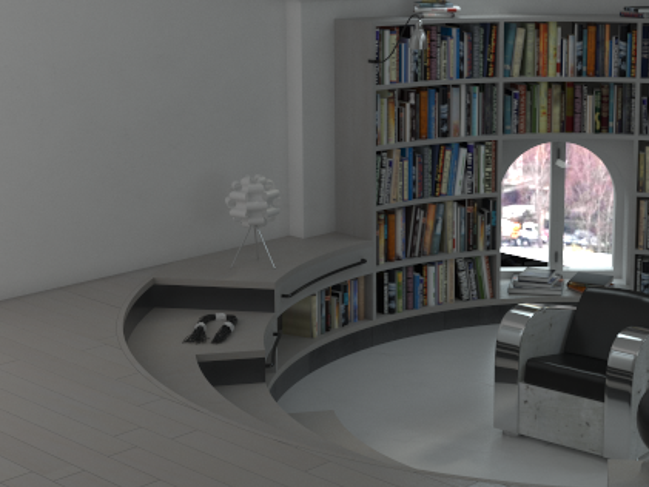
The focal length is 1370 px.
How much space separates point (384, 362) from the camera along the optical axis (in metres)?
8.43

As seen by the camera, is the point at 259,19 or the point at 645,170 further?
the point at 645,170

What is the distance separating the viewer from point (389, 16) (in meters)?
8.76

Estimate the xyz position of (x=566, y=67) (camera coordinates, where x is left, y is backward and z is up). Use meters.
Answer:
(-1.58, -8.82, 1.16)

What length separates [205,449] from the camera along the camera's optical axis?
534cm

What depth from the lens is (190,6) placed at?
791 cm

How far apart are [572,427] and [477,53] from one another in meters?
2.83

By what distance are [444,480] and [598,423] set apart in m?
2.04

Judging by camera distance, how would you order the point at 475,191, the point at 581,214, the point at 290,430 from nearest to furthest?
the point at 290,430
the point at 475,191
the point at 581,214

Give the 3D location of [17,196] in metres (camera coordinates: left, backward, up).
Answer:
(1.59, -7.37, 0.25)

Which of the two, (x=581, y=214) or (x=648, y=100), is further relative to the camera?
(x=581, y=214)

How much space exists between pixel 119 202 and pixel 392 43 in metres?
1.95

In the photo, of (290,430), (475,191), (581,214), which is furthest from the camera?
(581,214)

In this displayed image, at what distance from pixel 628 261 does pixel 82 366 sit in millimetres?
4402

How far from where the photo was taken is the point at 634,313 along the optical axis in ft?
23.5

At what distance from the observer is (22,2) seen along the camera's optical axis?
7.18 meters

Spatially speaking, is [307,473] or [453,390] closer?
[307,473]

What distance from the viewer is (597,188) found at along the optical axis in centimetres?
2563

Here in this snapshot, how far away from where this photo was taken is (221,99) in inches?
322

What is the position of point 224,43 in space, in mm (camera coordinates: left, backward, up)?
(587, -8121, 1179)

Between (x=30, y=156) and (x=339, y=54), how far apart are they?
83.3 inches

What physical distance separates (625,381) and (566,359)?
1.65 feet

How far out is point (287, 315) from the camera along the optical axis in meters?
8.43
